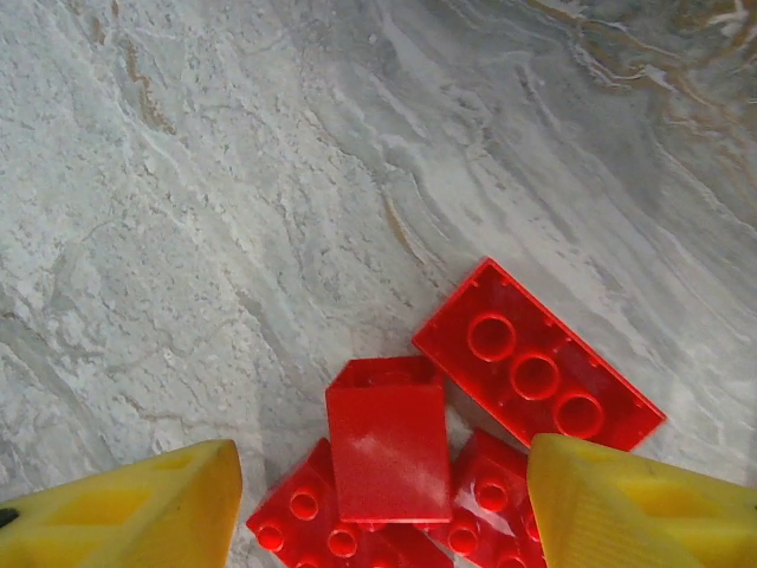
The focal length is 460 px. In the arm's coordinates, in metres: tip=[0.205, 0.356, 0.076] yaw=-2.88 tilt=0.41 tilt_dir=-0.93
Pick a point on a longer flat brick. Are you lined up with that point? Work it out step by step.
Longer flat brick: pixel (535, 373)
Where the gripper would land: (401, 411)
Error right in the image ≈ 0.035 m
Error up in the image ≈ 0.008 m
Image right, in the arm's axes = (cos(yaw), sin(yaw)) = (cos(-2.88), sin(-2.88)) = (-0.966, -0.259)
Image up, in the arm's axes = (-sin(yaw), cos(yaw)) = (0.259, -0.966)
Move = error right · image right + error up · image up = 0.035 · (-0.966, -0.259) + 0.008 · (0.259, -0.966) = (-0.032, -0.017) m
New position = tip + move = (0.205, 0.356) + (-0.032, -0.017) = (0.173, 0.339) m
Length of the move = √((-0.032)² + (-0.017)²) = 0.036 m
Lined up (within 0.02 m)? 0.036 ≥ 0.02, so no
